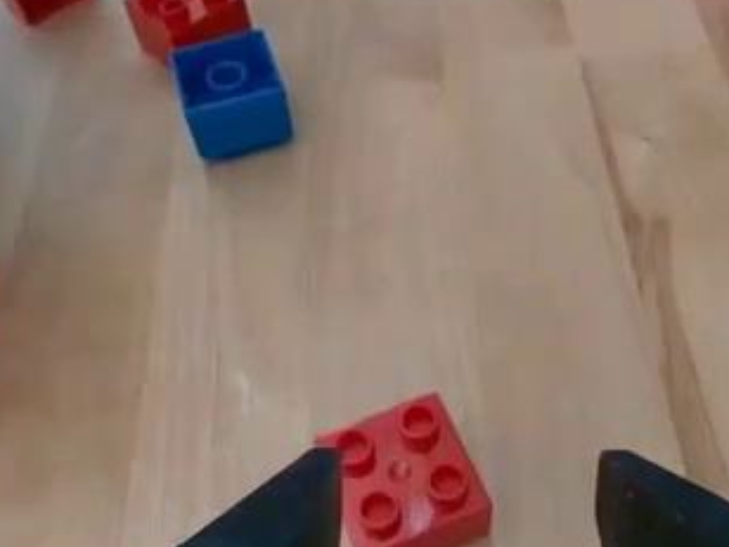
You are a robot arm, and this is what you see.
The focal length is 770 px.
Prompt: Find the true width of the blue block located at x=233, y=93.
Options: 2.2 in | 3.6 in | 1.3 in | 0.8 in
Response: 1.3 in

